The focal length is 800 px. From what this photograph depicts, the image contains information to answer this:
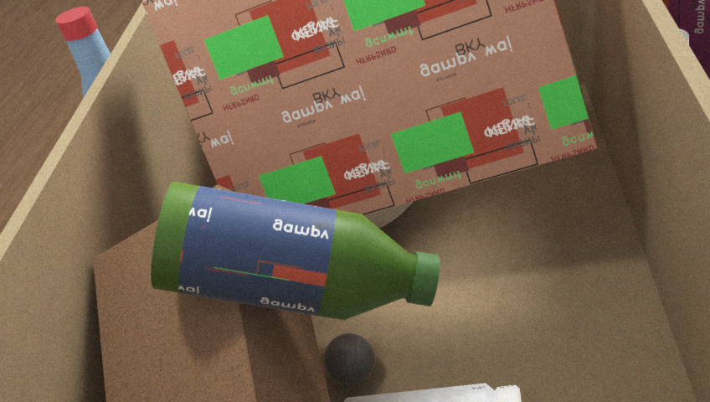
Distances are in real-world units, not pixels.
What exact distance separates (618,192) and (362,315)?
25.0cm

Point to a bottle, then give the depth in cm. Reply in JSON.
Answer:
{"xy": [283, 255], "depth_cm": 42.4}

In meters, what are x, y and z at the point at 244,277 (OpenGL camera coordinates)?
(-0.059, -0.041, -0.425)

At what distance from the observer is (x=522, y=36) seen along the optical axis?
0.54m

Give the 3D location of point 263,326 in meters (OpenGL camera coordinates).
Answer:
(-0.053, -0.072, -0.460)

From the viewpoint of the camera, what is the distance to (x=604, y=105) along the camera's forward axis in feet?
2.38

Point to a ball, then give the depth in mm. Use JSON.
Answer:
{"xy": [349, 359], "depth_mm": 571}

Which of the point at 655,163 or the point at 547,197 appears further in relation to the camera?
the point at 547,197

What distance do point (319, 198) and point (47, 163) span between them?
197 mm

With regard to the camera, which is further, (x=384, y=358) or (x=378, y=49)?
(x=384, y=358)

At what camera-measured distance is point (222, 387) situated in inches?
17.28

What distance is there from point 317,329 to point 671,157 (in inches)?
12.03

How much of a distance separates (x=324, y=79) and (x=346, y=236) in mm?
182

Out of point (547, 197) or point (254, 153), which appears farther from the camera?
point (547, 197)

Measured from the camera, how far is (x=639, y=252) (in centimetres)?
63.5

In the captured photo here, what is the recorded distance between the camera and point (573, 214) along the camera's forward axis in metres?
0.69

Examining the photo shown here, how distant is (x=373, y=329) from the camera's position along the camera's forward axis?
63.4 centimetres

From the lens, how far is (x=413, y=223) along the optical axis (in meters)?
0.73

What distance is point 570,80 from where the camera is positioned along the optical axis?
1.783 ft
